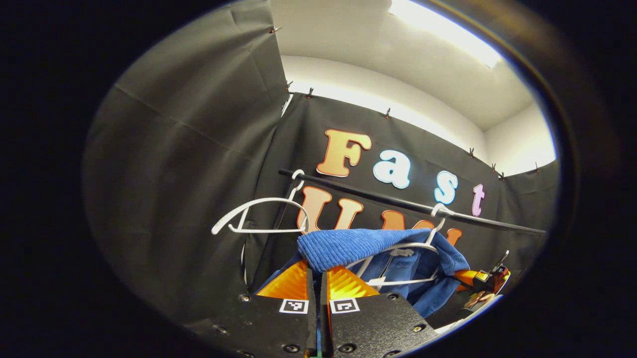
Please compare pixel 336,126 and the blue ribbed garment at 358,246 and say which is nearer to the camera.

The blue ribbed garment at 358,246, I think.

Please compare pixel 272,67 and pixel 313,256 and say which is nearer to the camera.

Pixel 313,256, I think.

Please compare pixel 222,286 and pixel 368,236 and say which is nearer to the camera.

Pixel 368,236, I think.

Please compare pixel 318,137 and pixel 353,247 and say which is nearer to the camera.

Pixel 353,247, I think.

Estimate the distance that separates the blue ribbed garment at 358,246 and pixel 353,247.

About 0.007 metres, straight-line.

